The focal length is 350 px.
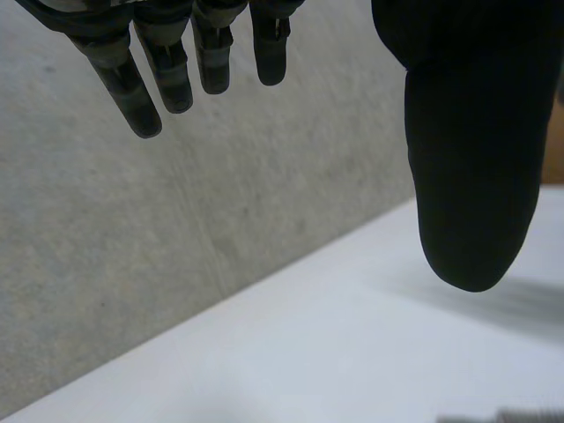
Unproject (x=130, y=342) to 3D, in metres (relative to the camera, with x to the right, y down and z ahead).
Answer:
(-0.277, 0.233, 0.627)

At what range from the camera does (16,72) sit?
20.76 inches

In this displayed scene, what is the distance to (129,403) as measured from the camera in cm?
46.9

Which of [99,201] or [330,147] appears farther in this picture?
[330,147]

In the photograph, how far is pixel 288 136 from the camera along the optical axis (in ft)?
2.505

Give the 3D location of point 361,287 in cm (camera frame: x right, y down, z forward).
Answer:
(12.8, 11.9, 56.3)

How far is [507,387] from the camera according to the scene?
311mm

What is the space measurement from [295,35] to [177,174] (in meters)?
0.406

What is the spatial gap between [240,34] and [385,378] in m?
0.663

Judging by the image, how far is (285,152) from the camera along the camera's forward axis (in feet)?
2.503

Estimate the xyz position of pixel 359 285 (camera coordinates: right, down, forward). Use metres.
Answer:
(0.126, 0.119, 0.573)

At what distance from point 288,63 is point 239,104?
0.154 metres

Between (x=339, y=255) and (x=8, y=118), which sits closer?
(x=8, y=118)

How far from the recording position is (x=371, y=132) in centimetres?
88.0

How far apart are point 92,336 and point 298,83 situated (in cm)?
64.7

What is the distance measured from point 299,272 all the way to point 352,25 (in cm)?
60.7

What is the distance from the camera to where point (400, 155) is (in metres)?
0.932

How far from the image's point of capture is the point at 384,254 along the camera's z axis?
2.171 ft

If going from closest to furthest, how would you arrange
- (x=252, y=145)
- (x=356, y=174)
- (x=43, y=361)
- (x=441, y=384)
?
1. (x=441, y=384)
2. (x=43, y=361)
3. (x=252, y=145)
4. (x=356, y=174)

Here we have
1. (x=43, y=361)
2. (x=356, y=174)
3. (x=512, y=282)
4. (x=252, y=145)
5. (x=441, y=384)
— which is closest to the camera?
(x=441, y=384)

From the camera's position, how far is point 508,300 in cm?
42.1

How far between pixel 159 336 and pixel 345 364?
391 millimetres
